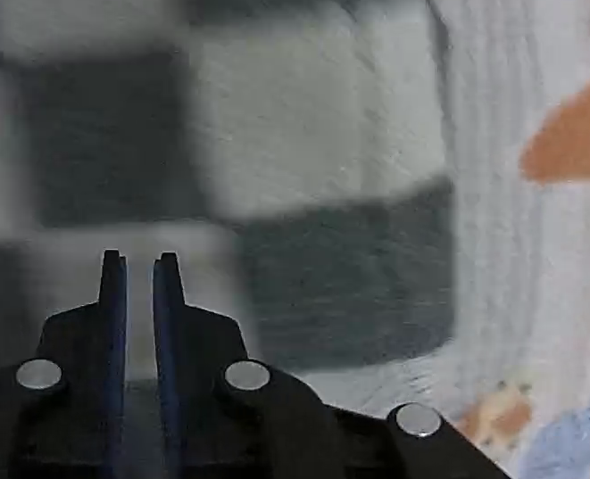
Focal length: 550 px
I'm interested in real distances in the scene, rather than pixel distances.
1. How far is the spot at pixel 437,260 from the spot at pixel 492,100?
about 0.057 meters
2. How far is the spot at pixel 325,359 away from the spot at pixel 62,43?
about 0.138 meters
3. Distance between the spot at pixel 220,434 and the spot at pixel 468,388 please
about 0.156 meters
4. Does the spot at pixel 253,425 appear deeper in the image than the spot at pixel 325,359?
no
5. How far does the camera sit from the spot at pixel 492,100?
about 0.179 meters
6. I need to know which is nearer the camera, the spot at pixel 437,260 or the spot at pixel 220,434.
the spot at pixel 220,434
